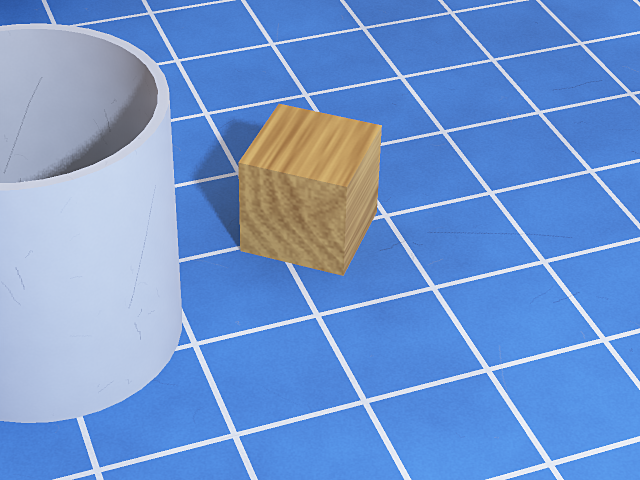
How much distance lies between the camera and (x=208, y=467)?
1.229 feet

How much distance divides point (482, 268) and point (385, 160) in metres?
0.07

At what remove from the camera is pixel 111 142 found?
414mm

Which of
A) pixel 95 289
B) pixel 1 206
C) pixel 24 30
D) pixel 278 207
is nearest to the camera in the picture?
pixel 1 206

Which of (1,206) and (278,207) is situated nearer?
(1,206)

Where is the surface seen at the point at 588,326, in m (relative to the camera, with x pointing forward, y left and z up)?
(0.421, -0.082, -0.026)

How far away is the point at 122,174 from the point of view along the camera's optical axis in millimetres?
349

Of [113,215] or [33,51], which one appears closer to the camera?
[113,215]

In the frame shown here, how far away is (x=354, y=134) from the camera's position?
17.21 inches

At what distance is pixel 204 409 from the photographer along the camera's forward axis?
0.39 meters

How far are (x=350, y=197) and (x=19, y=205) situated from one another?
0.388 feet

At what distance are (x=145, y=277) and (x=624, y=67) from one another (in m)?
0.24

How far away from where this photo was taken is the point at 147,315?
1.261ft

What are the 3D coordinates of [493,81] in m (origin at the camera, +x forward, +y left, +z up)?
(0.528, -0.066, 0.060)

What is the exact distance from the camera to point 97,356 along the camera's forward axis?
378 millimetres

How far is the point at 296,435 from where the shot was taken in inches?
15.13

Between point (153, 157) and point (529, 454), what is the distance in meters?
0.13

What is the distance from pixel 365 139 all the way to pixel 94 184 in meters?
0.12

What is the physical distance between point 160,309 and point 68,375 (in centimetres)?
3.2

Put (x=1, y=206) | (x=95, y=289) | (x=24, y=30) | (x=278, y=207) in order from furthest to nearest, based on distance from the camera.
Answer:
(x=278, y=207), (x=24, y=30), (x=95, y=289), (x=1, y=206)

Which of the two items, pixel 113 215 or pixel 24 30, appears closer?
pixel 113 215

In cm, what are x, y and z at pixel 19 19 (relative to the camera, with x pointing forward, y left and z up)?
(55.8, 12.1, 8.9)

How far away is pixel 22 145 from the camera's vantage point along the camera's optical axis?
0.42 meters
